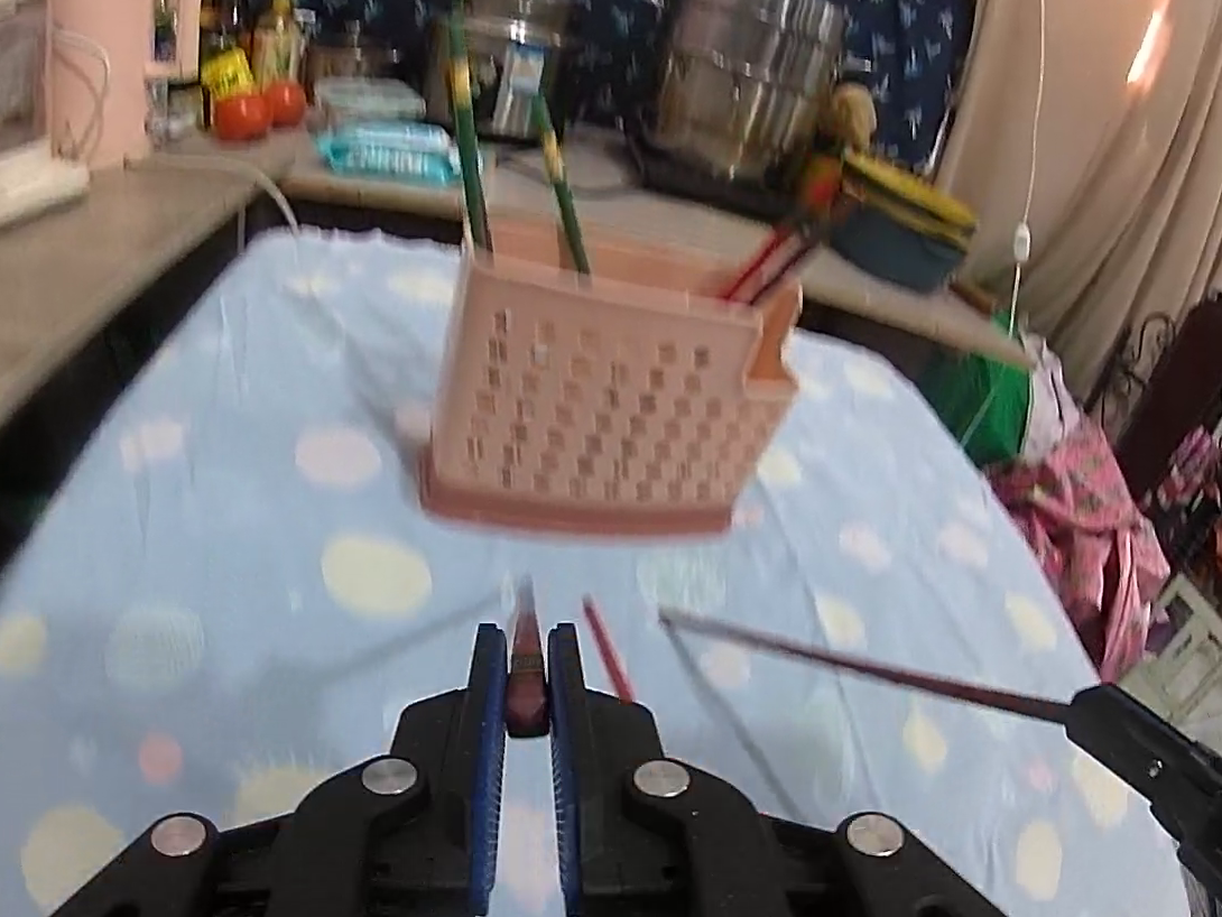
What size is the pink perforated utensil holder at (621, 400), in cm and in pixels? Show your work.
Actual size: about 15.8 cm
Opposite edges: (586, 533), (646, 243)
Size in pixels = sqrt((646 - 586)^2 + (533 - 243)^2) = 296 px
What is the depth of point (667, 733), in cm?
28.8
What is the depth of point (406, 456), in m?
0.393
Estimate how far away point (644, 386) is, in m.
0.320
